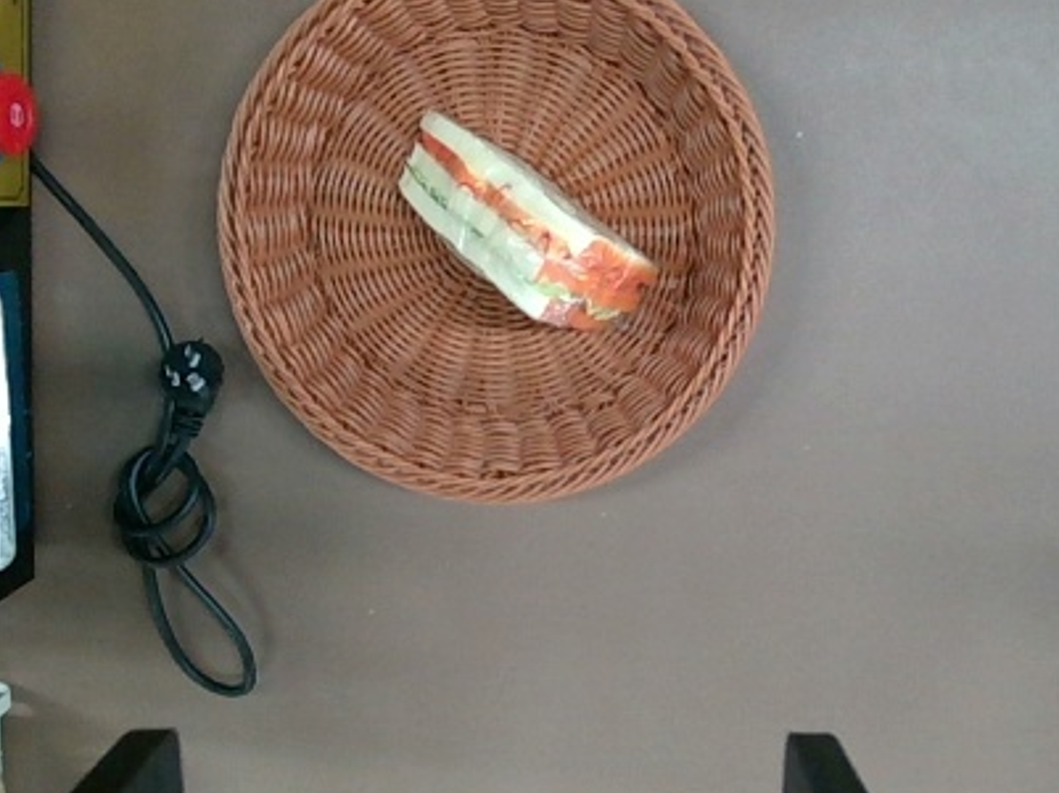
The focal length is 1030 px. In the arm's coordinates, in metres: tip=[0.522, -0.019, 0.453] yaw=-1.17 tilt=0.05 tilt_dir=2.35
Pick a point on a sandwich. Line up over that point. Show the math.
Sandwich: pixel (521, 223)
Where the gripper would land: (573, 373)
Error right in the picture ≈ -0.021 m
Error up in the picture ≈ 0.085 m
Picture right, in the arm's axes = (cos(yaw), sin(yaw)) = (cos(-1.17), sin(-1.17)) = (0.390, -0.921)
Picture up, in the arm's axes = (-sin(yaw), cos(yaw)) = (0.921, 0.390)
Move = error right · picture right + error up · picture up = -0.021 · (0.390, -0.921) + 0.085 · (0.921, 0.390) = (0.070, 0.052) m
New position = tip + move = (0.522, -0.019) + (0.070, 0.052) = (0.592, 0.033) m
Distance to move = √(0.070² + 0.052²) = 0.087 m
Lined up to begin with (within 0.02 m)? 0.087 ≥ 0.02, so no
